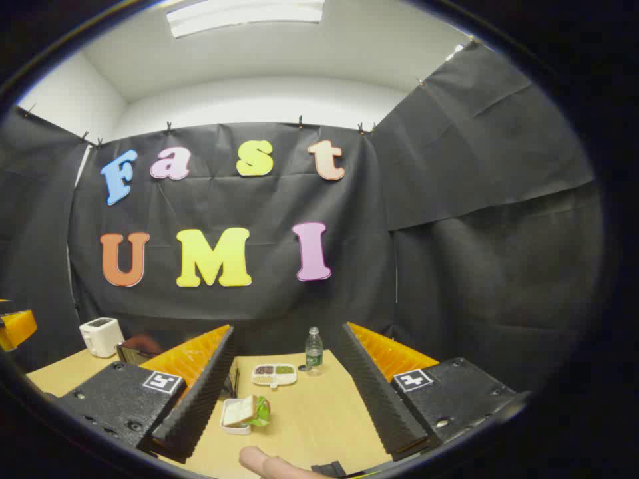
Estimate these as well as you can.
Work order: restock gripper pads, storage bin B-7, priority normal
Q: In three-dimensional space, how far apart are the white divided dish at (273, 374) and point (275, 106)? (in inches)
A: 68.3 inches
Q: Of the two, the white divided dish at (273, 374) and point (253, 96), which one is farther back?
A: point (253, 96)
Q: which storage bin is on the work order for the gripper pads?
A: The storage bin is B-7.
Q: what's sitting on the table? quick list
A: toaster-like white appliance, bottle, divided dish, sandwich in a container
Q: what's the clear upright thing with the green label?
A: a plastic bottle
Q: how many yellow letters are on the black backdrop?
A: There are two yellow letters.
